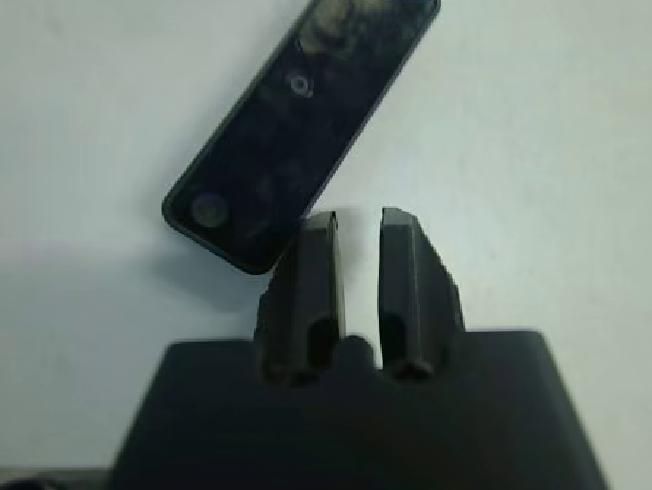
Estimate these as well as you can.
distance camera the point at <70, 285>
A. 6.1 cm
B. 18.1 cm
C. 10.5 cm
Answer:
C
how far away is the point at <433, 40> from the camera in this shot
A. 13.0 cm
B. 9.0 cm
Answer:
A
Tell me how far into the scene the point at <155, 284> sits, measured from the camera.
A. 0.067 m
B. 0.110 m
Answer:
B
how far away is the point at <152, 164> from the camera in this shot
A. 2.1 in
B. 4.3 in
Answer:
B
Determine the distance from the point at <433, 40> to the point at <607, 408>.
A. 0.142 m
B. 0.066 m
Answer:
A
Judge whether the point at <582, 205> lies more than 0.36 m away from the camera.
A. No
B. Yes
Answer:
A
